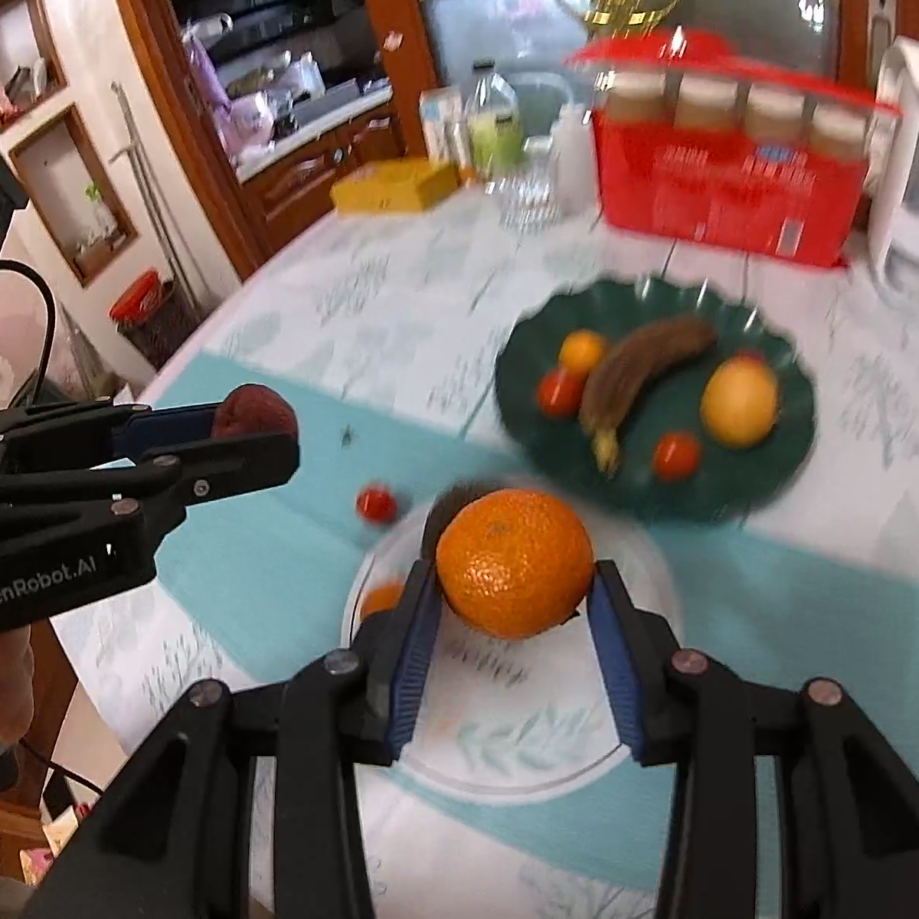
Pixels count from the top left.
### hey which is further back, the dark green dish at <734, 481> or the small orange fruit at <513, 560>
The dark green dish

